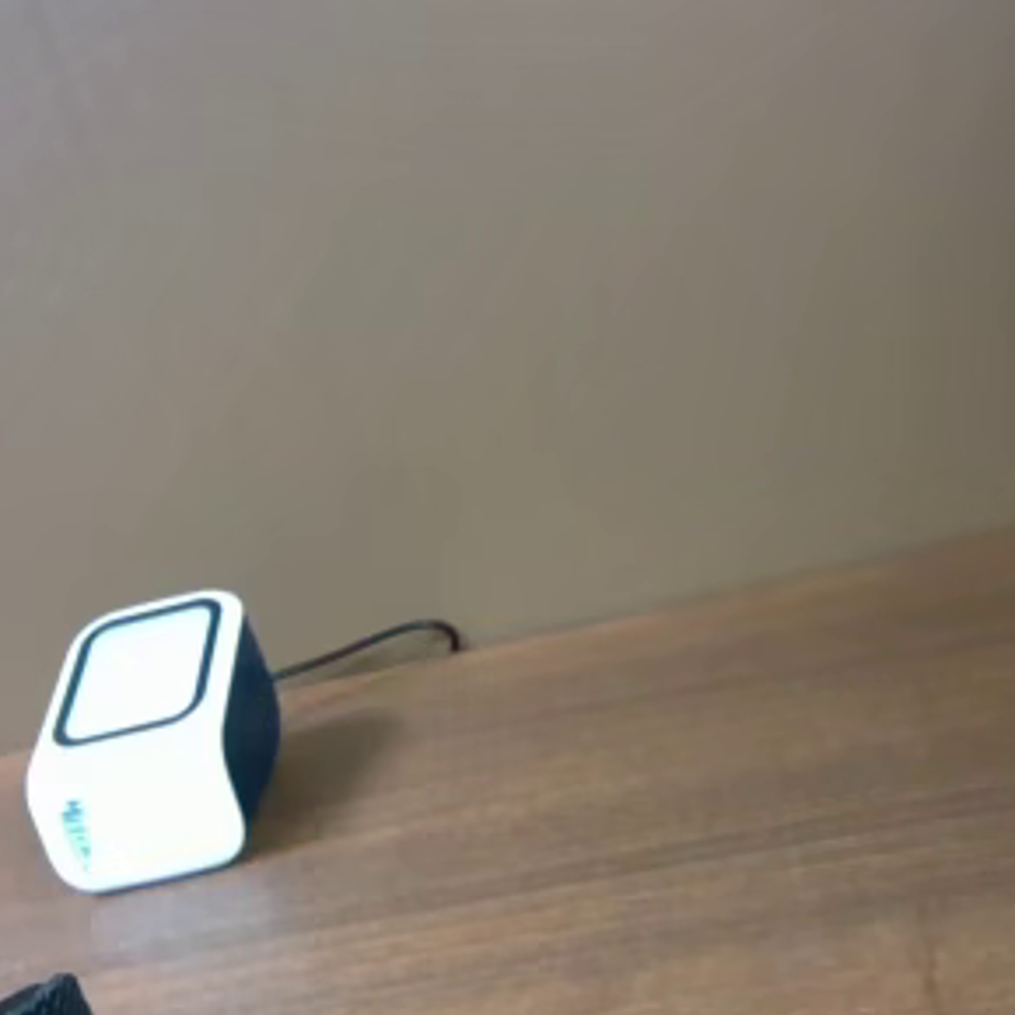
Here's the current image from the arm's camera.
<question>The white barcode scanner width?
1) 22.4 centimetres
2) 45.3 centimetres
3) 5.5 centimetres
4) 11.1 centimetres</question>
<answer>4</answer>
